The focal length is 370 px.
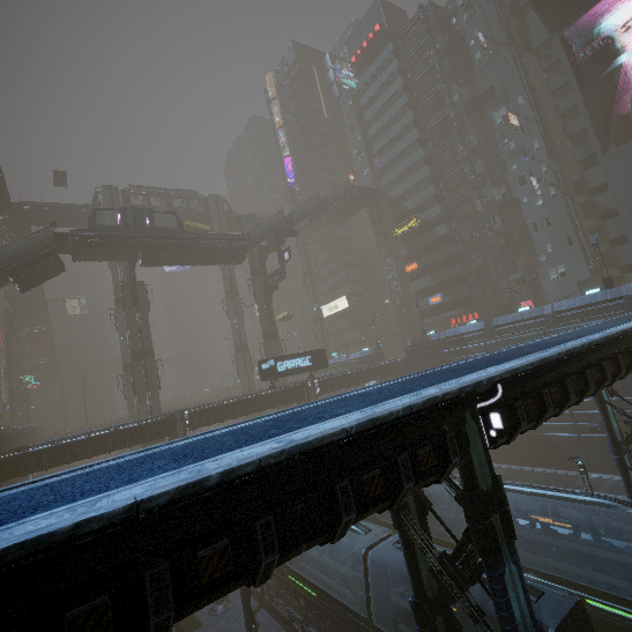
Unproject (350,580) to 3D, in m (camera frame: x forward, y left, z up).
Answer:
(21.02, -1.97, -14.53)

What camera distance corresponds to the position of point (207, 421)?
112ft

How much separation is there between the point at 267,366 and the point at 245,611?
18.6 meters

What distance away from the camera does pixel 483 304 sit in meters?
49.7

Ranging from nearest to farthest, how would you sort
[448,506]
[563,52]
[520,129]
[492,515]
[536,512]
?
[492,515]
[536,512]
[448,506]
[563,52]
[520,129]

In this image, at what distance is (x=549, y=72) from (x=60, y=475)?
5667 centimetres

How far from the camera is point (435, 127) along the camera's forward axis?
52.9m

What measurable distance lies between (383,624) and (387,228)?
5431 cm

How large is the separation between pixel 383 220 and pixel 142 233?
38.2m

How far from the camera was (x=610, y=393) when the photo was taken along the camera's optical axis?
17.8 m

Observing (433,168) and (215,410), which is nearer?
(215,410)

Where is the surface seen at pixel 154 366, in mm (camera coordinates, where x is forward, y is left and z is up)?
(42163, 17888, -5525)

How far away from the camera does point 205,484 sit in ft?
13.0

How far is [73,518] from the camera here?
3.50 m

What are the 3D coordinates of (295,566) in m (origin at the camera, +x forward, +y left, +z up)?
(23.19, 1.19, -15.13)

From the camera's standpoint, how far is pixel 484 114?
4792cm

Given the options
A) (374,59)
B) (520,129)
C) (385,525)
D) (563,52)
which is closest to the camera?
(385,525)

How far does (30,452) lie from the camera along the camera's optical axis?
1074 inches

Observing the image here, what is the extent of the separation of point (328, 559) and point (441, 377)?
15177 millimetres

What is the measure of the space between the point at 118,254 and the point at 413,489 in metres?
41.1

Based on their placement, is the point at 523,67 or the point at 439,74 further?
the point at 439,74

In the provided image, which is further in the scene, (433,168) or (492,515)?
(433,168)

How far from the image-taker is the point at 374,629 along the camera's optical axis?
651 inches
